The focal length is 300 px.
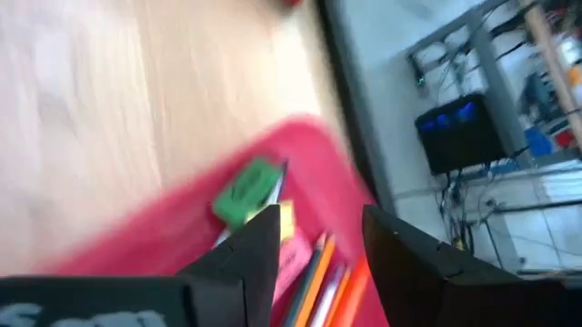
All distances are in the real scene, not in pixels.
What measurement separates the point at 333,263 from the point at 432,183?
2.074m

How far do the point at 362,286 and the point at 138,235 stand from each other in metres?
0.144

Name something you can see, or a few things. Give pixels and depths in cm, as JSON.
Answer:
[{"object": "green eraser", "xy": [245, 190], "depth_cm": 16.9}]

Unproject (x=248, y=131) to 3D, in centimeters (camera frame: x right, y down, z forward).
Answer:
(-3.0, -2.2, 19.8)

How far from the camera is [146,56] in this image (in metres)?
0.167

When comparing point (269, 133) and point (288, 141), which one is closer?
point (288, 141)

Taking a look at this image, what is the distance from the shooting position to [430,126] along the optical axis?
2.048 meters

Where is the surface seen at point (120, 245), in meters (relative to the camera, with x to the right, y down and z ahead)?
(-0.080, 0.037, 0.135)

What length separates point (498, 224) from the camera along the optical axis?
2377 mm

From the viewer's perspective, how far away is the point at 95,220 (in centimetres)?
13.2

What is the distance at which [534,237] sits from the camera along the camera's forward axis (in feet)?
7.916

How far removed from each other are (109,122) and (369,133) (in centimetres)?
19.2

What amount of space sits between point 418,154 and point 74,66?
212.9 cm

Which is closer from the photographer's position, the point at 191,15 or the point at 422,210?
the point at 191,15

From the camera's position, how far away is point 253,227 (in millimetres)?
83

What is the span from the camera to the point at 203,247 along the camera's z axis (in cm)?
15.7

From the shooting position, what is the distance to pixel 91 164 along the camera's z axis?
0.137m

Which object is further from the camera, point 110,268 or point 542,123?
point 542,123
